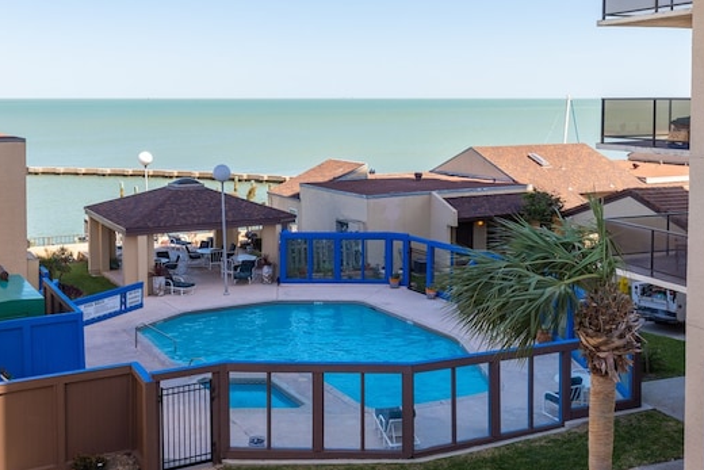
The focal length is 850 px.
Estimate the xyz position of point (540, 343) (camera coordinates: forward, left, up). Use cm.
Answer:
(1658, -364, -209)

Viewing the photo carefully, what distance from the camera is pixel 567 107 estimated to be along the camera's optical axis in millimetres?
49647

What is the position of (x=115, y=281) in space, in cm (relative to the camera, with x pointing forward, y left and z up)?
(2963, 821, -160)

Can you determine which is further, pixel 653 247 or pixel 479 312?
pixel 653 247

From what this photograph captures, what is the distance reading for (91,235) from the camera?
31.0 m

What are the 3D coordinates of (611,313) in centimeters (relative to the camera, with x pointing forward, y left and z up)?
(1014, -306, -93)

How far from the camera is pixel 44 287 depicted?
21.2 meters

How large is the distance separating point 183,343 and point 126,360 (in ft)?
10.0

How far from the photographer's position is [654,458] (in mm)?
14243

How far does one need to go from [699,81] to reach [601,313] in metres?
3.67

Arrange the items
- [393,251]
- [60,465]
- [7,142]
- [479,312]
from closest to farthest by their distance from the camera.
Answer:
[479,312] < [60,465] < [7,142] < [393,251]

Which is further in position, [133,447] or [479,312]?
[133,447]

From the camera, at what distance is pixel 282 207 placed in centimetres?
3761

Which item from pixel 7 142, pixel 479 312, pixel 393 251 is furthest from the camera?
pixel 393 251

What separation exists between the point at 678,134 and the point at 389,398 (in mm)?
6792

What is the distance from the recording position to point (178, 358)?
71.8ft

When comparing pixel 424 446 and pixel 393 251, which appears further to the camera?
pixel 393 251

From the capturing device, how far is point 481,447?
15.0m

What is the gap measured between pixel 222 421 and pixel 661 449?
292 inches

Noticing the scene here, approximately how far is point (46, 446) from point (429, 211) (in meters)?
20.5

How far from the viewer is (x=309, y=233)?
29648 mm

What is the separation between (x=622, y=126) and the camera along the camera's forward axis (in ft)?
52.0

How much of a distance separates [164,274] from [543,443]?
1665 centimetres
